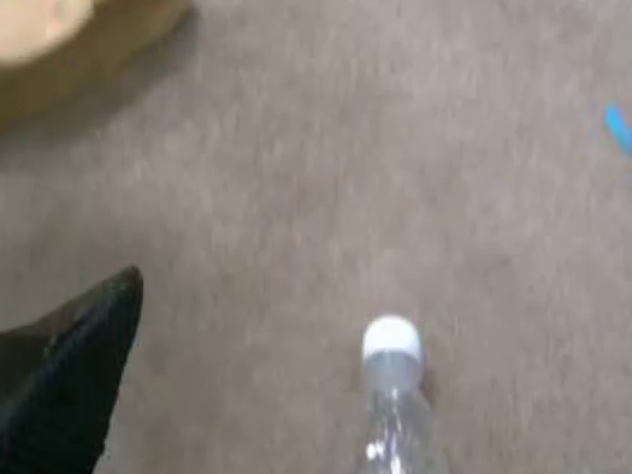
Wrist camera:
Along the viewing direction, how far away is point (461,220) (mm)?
403 mm
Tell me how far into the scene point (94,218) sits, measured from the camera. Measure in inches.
15.7 in
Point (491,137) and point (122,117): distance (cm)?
27.9 cm
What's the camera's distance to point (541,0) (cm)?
53.0 cm
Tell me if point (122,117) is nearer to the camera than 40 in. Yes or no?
yes
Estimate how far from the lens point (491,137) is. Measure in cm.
44.3 cm
